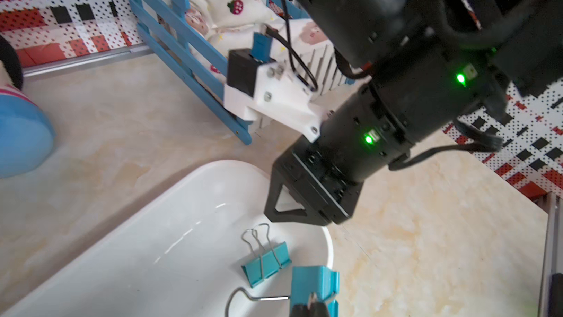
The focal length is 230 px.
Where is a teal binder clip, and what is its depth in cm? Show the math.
Pixel: (269, 262)
Endpoints: (251, 228), (273, 274)
Apparent span = √((273 - 251)² + (274 - 228)²) = 51 px
Physical span ≈ 5.7 cm
Distance = focal length × physical span / apparent span = 230 × 5.7 / 51 = 25.7 cm
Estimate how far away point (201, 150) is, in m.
0.324
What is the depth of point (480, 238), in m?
0.376
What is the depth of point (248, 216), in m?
0.287
